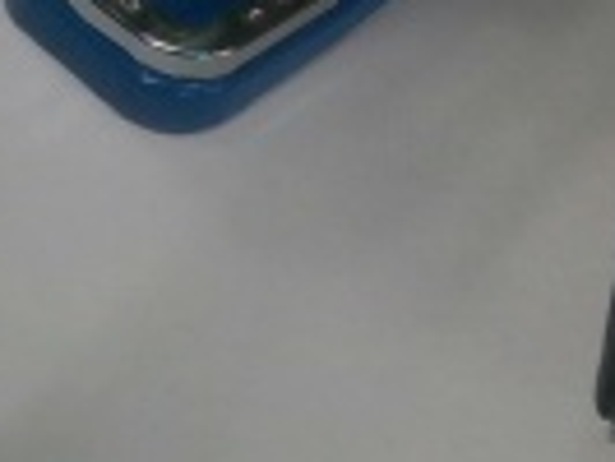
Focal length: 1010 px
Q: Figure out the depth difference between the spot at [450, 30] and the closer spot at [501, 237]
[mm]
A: 35 mm
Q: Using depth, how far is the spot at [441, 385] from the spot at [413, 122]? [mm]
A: 61 mm
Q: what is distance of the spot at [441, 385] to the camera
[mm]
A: 181 mm
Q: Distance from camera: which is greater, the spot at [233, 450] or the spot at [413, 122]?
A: the spot at [413, 122]
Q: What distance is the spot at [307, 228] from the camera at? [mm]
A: 193 mm
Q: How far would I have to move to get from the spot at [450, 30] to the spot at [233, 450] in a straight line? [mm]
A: 120 mm
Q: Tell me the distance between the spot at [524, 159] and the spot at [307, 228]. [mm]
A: 53 mm
